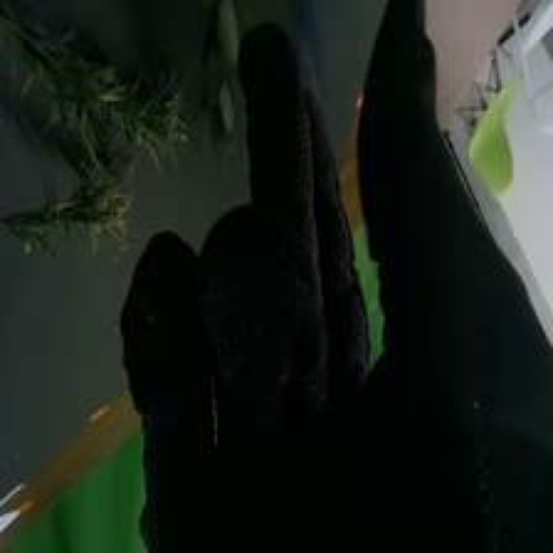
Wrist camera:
Q: Let me know the depth of pixel column 186, row 45. In millimeters, please. Digits only.
A: 121
Q: Between pixel column 124, row 97 and pixel column 137, row 166, which is further from where the shot was taken?
A: pixel column 137, row 166
Q: From the camera's point of view, is pixel column 55, row 82 more than 40 mm away? Yes or no?
A: Yes.
Q: From where the camera stands, is pixel column 62, row 77 or pixel column 502, row 97 closer?
A: pixel column 62, row 77
Q: What's the distance to pixel column 48, row 304 from the camera position, in millimeters? Digits only.
A: 164
Q: In the actual world, pixel column 62, row 77 is how far from pixel column 186, row 45, in millimeters? Digits only.
A: 46
